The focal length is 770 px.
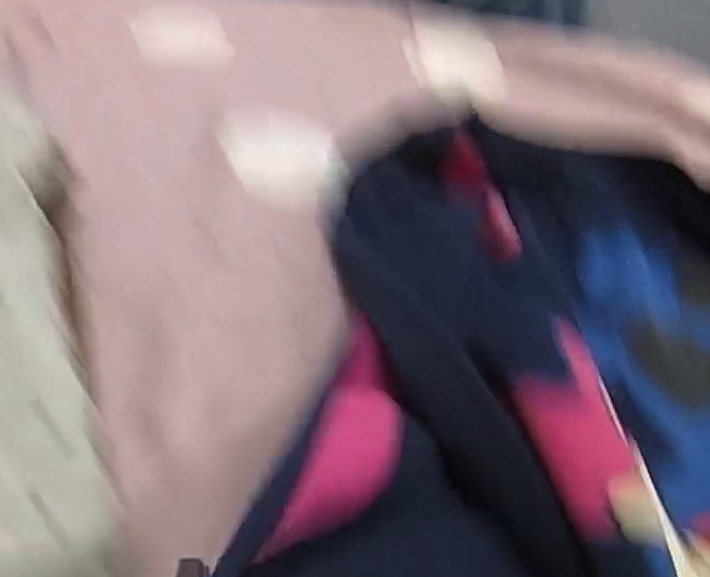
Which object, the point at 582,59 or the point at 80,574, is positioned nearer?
the point at 80,574

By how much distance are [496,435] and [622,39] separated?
4.698ft

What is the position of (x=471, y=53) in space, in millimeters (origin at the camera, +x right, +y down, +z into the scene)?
(90, -173, 540)

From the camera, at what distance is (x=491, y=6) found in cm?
93.8

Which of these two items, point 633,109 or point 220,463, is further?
point 633,109

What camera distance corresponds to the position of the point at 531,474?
20.4cm

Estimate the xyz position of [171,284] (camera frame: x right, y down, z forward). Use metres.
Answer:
(-0.069, -0.002, 0.287)

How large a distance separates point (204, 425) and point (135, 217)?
122 mm

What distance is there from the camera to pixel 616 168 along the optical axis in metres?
0.40

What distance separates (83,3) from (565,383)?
1.516ft

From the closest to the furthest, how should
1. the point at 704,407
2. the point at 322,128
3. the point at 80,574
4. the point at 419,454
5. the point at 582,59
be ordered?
the point at 80,574 < the point at 419,454 < the point at 704,407 < the point at 322,128 < the point at 582,59

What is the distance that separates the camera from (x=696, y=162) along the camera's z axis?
47.0 centimetres

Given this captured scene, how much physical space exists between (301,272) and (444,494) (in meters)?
0.12

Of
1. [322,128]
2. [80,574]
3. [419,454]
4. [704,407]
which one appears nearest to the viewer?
[80,574]

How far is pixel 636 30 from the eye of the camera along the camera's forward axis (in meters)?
1.40

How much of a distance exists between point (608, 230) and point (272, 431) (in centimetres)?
21.8

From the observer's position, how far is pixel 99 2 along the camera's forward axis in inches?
20.67

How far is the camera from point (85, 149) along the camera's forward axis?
35.6cm

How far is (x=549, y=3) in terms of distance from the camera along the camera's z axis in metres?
0.99

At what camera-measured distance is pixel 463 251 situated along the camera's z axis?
295mm

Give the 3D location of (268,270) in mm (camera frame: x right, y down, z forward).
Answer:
(-34, -7, 304)

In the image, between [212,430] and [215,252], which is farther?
[215,252]

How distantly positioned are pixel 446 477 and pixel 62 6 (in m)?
0.46
